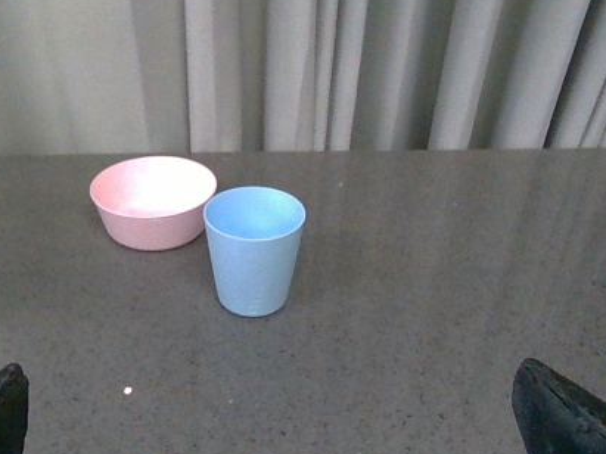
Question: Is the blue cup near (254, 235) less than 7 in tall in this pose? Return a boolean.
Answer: True

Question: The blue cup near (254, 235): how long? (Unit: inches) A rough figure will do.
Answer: It comes to about 4 in.

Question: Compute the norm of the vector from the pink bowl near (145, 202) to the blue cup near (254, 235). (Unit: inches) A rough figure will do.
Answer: I'd say 7 in.

